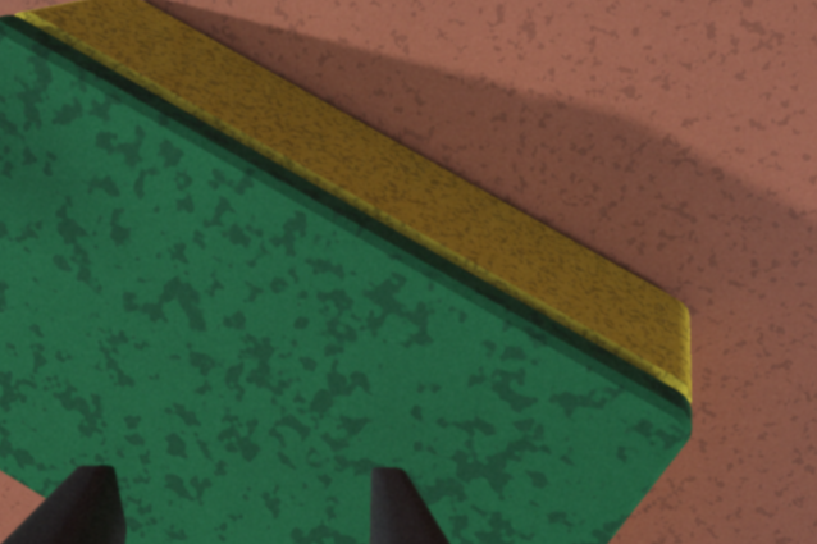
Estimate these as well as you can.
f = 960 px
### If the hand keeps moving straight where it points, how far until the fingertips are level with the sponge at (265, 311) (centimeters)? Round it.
About 3 centimeters

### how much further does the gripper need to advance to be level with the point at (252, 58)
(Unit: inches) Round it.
About 3 inches

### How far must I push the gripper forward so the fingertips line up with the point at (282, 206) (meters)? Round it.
About 0.03 meters

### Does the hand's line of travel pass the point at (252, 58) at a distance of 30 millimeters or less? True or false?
True

